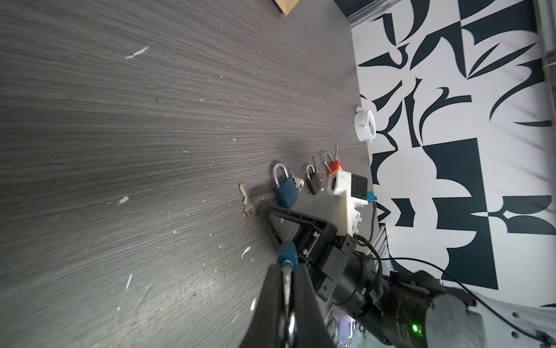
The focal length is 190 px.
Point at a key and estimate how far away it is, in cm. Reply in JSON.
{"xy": [248, 206], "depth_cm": 24.3}
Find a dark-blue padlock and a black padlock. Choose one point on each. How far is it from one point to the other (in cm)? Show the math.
Dark-blue padlock: pixel (286, 191), depth ≈ 28.7 cm
Black padlock: pixel (313, 183), depth ≈ 35.8 cm
Difference in the image plane ≈ 5.1 cm
Depth difference = 35.8 − 28.7 = 7.1 cm
Straight-line distance = √(difference in the image plane² + depth difference²) = √(5.1² + 7.1²) = 8.7 cm
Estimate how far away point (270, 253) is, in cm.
26.4
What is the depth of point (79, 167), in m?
0.133
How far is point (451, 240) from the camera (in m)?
0.632
